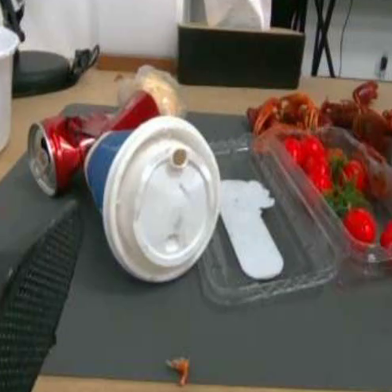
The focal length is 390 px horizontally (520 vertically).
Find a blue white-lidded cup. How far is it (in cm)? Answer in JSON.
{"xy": [149, 194], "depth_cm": 26.0}
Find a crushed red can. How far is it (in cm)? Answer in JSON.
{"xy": [66, 142], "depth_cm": 35.7}
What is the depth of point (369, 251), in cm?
28.3
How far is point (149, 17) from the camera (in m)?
0.734
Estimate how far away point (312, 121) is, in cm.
49.8
